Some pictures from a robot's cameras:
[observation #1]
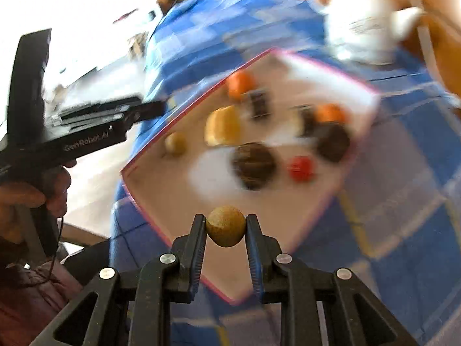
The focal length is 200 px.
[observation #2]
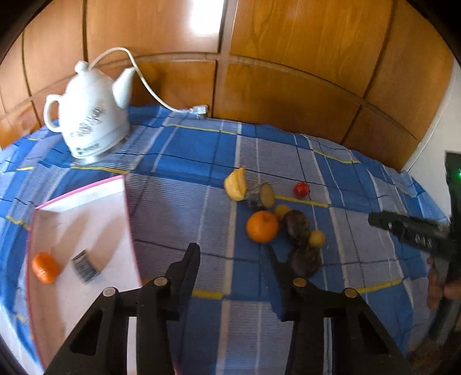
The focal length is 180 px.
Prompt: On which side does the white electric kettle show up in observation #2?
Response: Left

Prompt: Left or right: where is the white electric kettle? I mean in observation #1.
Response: Right

